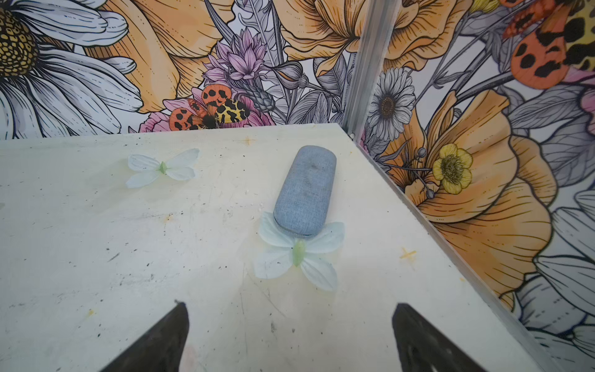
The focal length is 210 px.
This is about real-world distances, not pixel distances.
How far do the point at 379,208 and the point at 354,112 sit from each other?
0.845 feet

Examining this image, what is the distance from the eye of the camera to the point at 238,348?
166mm

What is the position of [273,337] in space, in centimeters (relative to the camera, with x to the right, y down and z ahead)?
(-1.5, 10.8, 17.2)

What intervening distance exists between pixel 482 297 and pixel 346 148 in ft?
0.881

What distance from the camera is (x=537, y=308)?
0.729 ft

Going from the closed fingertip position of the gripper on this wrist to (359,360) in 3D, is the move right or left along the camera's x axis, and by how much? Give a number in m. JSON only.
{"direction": "right", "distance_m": 0.055}

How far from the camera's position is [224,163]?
33.3 centimetres

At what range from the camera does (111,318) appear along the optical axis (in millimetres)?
174

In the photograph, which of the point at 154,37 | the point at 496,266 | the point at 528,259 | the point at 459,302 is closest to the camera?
the point at 459,302

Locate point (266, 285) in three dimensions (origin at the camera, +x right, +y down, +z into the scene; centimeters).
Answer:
(-2.5, 8.0, 20.2)

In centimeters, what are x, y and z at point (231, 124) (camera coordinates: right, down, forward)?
(-12.6, -14.2, 43.6)

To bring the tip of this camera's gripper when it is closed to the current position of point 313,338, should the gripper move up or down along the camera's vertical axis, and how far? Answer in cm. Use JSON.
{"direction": "down", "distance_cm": 5.9}

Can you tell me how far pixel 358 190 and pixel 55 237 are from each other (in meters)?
0.365

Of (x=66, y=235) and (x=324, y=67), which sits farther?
(x=324, y=67)

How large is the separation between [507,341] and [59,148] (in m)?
0.612

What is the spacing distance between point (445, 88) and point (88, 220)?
1.574 feet

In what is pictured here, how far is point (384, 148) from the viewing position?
0.422 meters

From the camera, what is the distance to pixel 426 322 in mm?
78

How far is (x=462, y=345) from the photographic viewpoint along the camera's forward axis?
177 millimetres

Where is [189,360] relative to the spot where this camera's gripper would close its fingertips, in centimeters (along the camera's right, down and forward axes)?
(-7.6, 6.5, 6.4)

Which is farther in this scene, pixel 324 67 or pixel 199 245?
pixel 324 67

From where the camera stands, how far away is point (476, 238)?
0.896 ft

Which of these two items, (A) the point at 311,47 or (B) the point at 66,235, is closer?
(B) the point at 66,235

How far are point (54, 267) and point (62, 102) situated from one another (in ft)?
0.942

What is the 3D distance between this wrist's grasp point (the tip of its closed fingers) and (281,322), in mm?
100

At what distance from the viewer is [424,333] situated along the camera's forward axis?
0.238 ft

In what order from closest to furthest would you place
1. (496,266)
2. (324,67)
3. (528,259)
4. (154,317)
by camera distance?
(154,317), (528,259), (496,266), (324,67)
